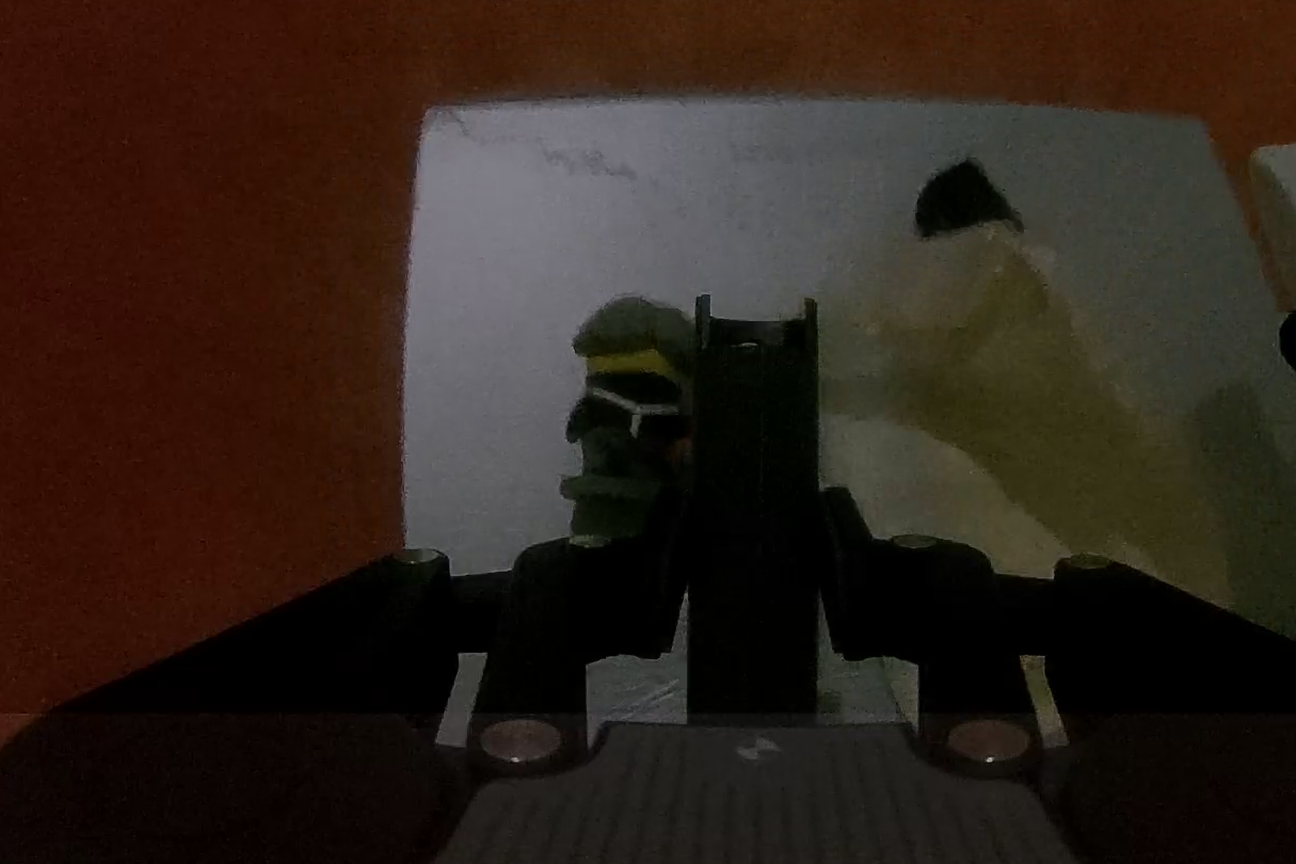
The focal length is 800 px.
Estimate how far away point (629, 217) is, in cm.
27.6
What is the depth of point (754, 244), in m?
0.279
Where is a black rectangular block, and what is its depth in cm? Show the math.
Pixel: (754, 433)
Opposite edges: (689, 509), (819, 511)
Apparent size = sqrt((819 - 689)^2 + (511 - 509)^2) = 130 px
Actual size: about 2.2 cm
Distance from the camera = focal length * actual size / apparent size = 800 * 2.2 / 130 = 13.5 cm
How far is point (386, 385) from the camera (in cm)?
27.5
